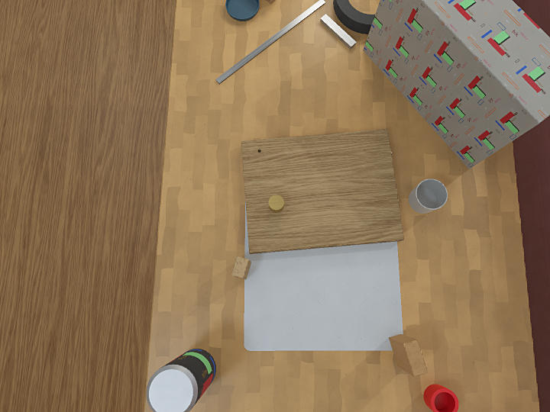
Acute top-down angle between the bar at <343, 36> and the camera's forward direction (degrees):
39
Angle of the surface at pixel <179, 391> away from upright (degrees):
90
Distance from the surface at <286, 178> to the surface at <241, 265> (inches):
5.5
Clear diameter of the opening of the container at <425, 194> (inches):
1.6
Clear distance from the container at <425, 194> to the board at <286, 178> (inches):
0.7
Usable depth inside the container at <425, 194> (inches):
1.4
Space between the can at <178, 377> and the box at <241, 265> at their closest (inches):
4.1
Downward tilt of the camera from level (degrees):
78
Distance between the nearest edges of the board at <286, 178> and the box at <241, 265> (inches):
0.4
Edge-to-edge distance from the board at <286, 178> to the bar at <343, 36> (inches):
5.6
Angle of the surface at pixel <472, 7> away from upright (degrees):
90
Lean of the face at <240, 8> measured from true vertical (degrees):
90
